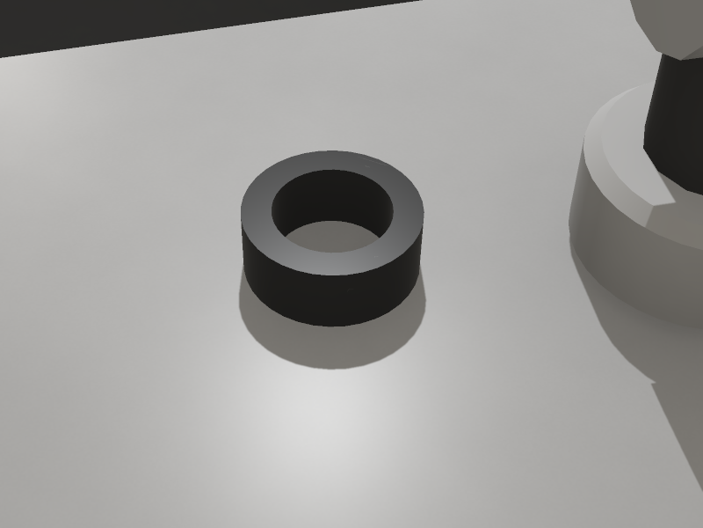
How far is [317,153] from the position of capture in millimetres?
337

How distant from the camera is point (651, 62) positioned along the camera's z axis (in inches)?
15.84

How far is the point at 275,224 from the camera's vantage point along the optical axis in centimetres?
33.1

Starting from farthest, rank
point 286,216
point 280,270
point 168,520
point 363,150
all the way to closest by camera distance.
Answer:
point 363,150 → point 286,216 → point 280,270 → point 168,520

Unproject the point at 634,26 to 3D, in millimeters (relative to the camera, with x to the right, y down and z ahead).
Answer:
(96, -80, 416)

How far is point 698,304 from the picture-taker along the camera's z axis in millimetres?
309

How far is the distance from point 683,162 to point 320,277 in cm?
9.4

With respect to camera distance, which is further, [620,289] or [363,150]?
[363,150]

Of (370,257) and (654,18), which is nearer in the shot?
(654,18)

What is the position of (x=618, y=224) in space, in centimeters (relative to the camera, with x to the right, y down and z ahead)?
(6.7, -1.0, 30.8)

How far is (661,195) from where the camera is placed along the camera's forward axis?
304mm

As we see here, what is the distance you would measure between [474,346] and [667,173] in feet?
0.213

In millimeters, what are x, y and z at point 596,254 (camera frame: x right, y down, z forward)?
(64, -2, 322)

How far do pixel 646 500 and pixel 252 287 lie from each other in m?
0.114

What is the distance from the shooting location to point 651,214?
0.301 metres

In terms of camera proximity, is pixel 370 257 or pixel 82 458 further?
pixel 370 257

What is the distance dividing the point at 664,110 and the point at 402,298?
0.082 m

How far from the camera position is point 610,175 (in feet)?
1.018

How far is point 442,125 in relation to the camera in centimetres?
37.7

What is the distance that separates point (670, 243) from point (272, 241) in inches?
3.88

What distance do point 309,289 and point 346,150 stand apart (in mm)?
72

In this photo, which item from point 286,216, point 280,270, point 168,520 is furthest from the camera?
point 286,216

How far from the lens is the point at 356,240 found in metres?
0.341
